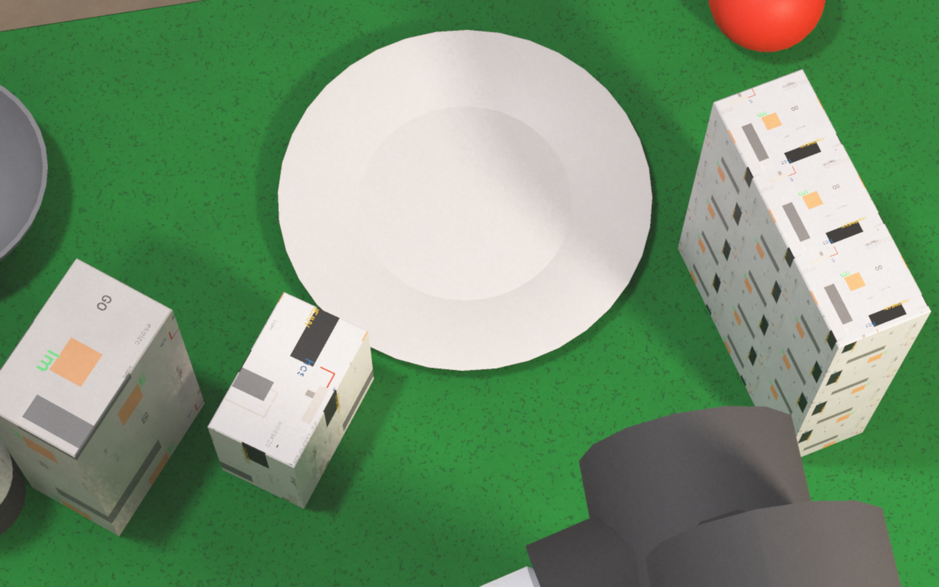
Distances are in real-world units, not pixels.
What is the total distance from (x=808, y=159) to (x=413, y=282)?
29.2cm

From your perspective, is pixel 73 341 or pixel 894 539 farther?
pixel 894 539

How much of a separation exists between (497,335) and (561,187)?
112mm

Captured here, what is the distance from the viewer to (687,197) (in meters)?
1.331

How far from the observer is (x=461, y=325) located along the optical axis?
1.287 metres

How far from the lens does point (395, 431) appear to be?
4.172 feet

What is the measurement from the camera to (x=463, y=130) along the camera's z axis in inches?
52.90

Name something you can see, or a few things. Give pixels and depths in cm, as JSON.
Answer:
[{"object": "plate", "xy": [465, 199], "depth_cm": 132.5}]

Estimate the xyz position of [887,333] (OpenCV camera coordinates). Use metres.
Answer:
(0.218, 0.021, 1.092)

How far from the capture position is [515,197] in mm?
1326

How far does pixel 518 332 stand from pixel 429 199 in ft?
0.355

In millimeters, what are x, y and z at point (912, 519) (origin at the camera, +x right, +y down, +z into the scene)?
(265, 135, 1252)

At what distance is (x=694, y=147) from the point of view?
52.93 inches

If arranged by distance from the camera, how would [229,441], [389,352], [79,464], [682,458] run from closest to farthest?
[682,458] < [79,464] < [229,441] < [389,352]

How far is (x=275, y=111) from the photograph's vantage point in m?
1.353

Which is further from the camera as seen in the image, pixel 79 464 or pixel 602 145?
pixel 602 145

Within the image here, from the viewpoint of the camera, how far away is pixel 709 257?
4.114ft

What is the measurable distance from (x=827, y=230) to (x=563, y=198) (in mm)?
259
